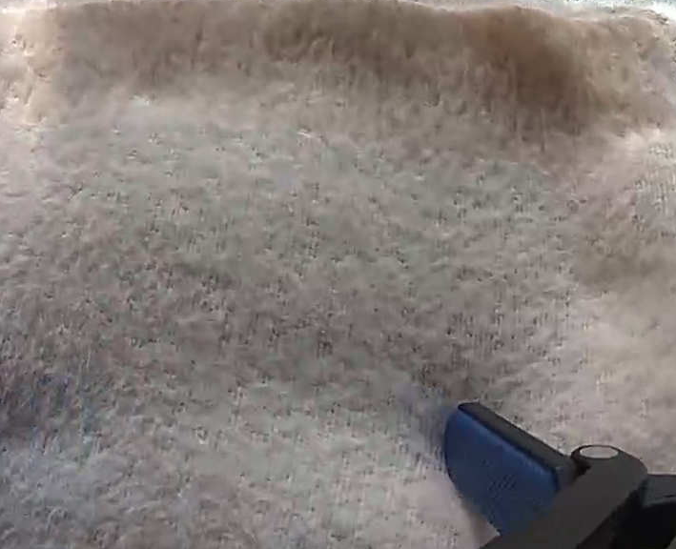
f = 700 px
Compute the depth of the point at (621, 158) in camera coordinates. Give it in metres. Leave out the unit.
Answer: 0.189
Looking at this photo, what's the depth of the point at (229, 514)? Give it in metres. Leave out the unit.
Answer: 0.136
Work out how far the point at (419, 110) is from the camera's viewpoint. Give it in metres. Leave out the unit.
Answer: 0.190
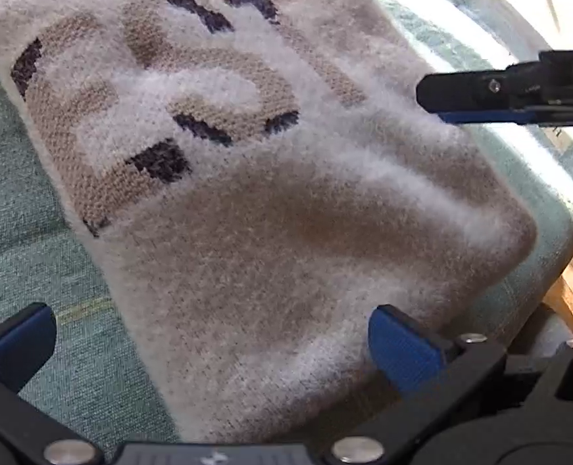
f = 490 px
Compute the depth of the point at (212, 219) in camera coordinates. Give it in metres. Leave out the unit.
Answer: 0.190
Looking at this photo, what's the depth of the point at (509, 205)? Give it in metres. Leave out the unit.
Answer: 0.246
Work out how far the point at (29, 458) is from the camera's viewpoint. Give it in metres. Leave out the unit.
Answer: 0.058
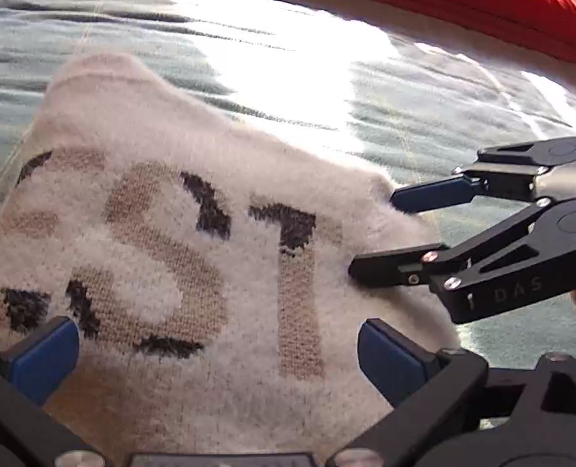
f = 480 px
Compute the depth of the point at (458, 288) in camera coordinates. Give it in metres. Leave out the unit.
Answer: 0.167
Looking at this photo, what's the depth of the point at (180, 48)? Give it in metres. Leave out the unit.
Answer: 0.423
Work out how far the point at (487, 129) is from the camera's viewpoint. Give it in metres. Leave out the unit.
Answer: 0.529
